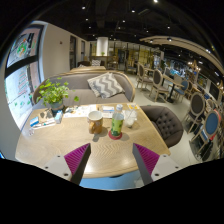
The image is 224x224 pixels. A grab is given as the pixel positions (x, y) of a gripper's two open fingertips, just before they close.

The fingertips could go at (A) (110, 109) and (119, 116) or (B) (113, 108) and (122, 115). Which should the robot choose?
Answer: B

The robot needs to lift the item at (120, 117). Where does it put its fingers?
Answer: [[112, 111], [123, 108]]

